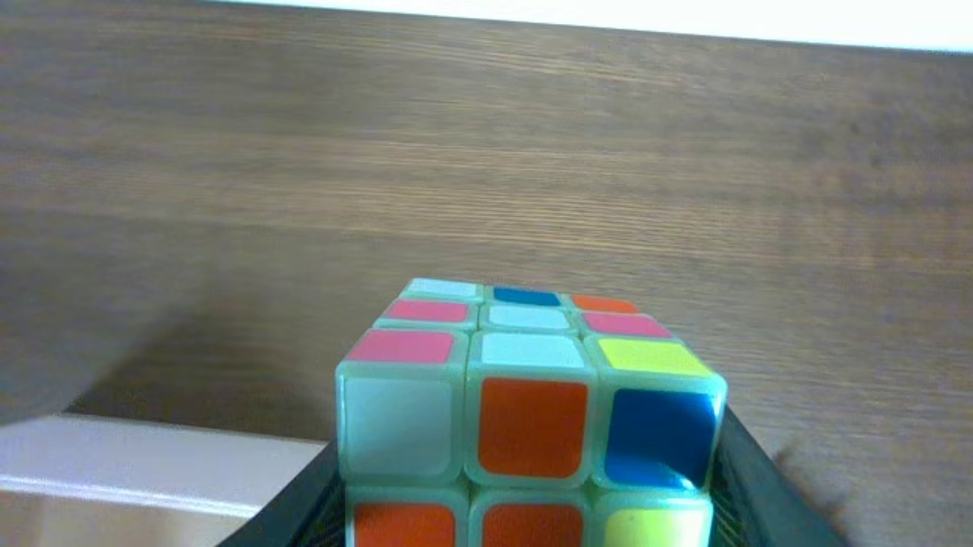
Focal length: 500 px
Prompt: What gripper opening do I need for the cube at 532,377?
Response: Close to 1.9 cm.

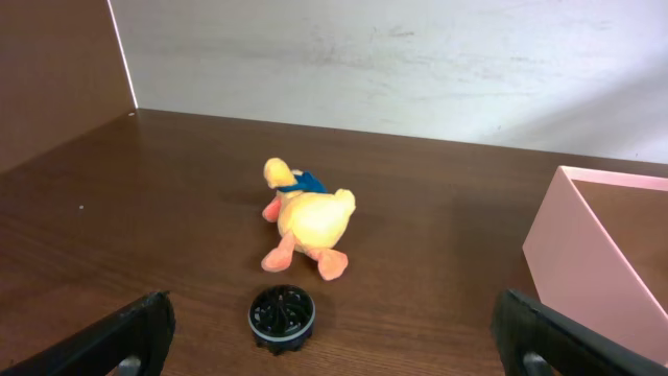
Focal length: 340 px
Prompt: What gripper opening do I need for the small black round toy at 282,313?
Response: Close to 4.9 cm.

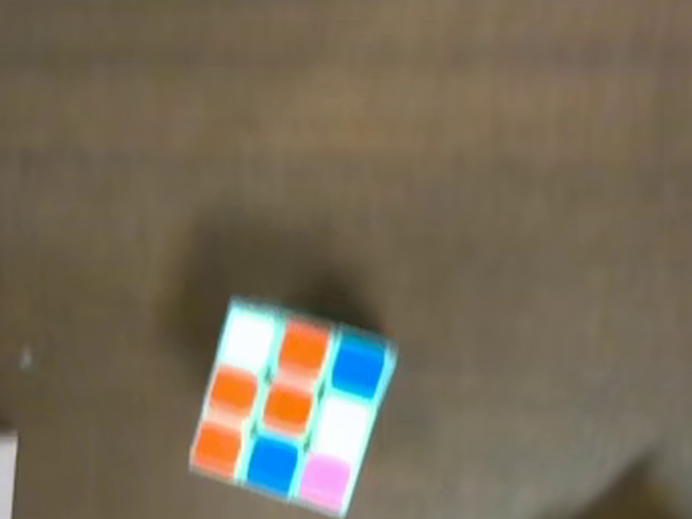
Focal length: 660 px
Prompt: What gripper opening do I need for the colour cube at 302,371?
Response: Close to 5.6 cm.

